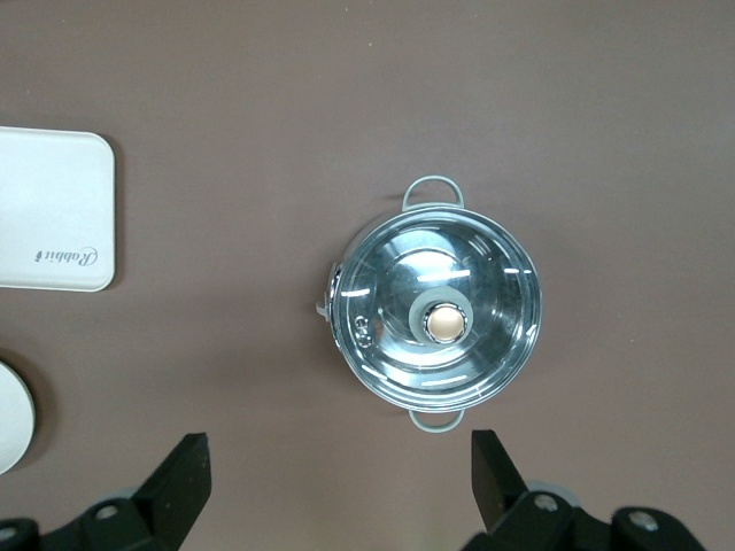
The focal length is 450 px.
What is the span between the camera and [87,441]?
0.661 metres

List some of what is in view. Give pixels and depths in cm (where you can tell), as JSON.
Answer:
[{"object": "rabbit drawing", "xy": [87, 257], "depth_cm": 62.2}, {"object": "glass lid", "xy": [436, 312]}]

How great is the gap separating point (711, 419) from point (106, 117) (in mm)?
983

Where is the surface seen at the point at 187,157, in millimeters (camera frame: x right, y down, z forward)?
(-252, -165, 611)

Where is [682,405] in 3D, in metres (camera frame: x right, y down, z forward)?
(0.472, 0.194, 0.665)

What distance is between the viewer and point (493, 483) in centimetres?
12.2

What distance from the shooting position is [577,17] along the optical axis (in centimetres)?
59.5

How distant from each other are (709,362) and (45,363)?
0.982 meters

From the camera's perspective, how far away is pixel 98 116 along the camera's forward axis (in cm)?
60.2

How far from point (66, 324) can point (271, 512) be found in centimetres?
41.4

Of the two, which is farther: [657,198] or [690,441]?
[690,441]

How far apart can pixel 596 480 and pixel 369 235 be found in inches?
20.91

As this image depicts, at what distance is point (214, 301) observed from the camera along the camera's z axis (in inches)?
25.07

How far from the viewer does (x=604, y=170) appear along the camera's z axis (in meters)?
0.620

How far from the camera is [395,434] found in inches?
26.20

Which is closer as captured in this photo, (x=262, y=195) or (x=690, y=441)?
(x=262, y=195)

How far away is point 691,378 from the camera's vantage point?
2.163ft
